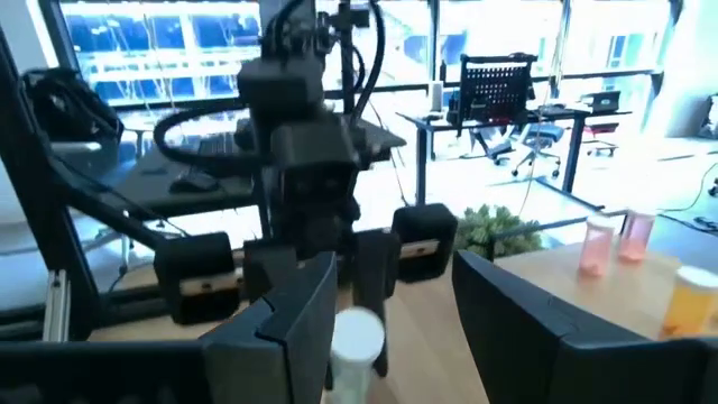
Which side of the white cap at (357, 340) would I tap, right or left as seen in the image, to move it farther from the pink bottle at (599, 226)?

right

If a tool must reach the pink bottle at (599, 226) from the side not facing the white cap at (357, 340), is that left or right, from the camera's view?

right

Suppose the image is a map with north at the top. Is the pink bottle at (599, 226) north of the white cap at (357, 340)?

yes

